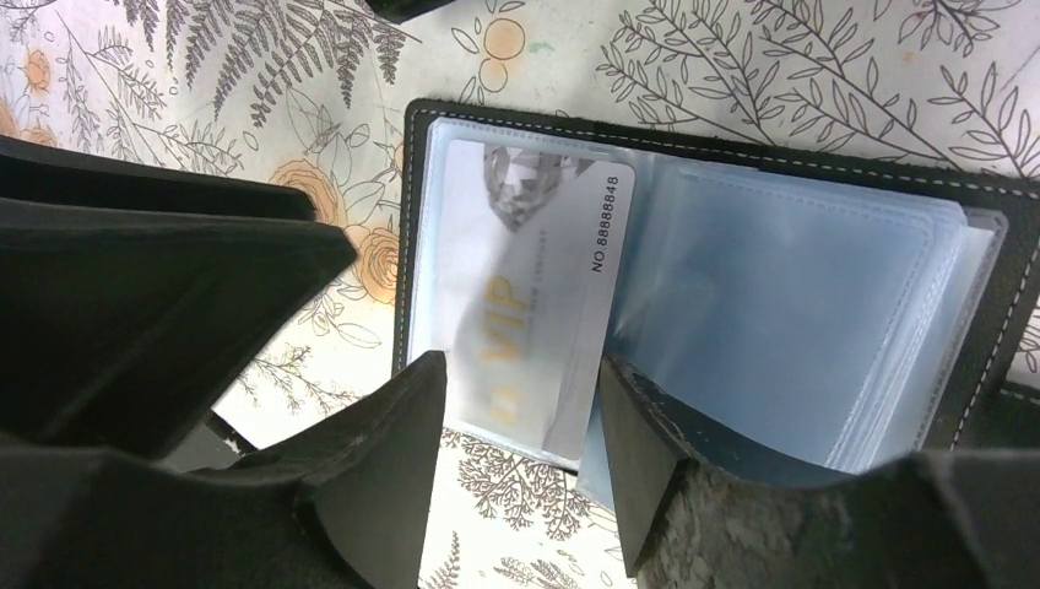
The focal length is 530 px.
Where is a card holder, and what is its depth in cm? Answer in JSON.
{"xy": [811, 300], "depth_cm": 11.7}
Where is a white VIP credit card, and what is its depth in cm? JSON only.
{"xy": [532, 203], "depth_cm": 14.3}
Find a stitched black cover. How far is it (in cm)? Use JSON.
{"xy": [980, 190], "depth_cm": 10.9}
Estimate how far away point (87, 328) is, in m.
0.111
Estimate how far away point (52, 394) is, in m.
0.108
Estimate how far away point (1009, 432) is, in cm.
11.3
